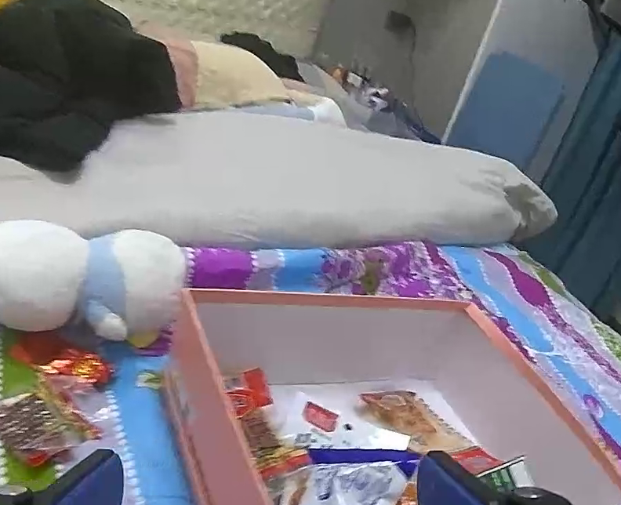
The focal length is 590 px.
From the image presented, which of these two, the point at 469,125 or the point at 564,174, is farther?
the point at 564,174

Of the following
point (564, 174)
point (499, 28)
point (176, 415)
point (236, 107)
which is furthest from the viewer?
point (564, 174)

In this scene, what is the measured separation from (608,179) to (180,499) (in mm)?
2433

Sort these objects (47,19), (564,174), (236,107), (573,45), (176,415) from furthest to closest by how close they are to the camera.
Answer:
(564,174) → (573,45) → (236,107) → (47,19) → (176,415)

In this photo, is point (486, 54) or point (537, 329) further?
point (486, 54)

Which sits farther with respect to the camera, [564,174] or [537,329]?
[564,174]

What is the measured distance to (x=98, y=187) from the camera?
0.755 metres

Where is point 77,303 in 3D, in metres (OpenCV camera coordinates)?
(-0.221, 0.045, 0.527)

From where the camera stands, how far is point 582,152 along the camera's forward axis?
2.457 meters

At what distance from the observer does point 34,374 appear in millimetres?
494

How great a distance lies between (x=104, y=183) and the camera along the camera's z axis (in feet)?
2.532

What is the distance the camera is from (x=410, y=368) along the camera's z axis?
2.166 ft

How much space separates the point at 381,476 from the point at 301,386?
7.38 inches

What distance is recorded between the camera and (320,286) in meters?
0.771

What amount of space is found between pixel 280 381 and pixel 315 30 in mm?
1846

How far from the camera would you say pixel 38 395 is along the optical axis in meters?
0.468

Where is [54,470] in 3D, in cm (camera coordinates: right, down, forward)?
(-20.5, 17.1, 41.6)

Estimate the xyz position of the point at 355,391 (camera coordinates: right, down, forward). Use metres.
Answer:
(0.050, 0.150, 0.627)

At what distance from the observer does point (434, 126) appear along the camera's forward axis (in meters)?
2.207

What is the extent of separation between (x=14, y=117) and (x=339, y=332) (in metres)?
0.552

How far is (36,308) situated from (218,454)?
0.229 metres

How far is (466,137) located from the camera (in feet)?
6.825

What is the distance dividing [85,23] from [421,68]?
1624 mm
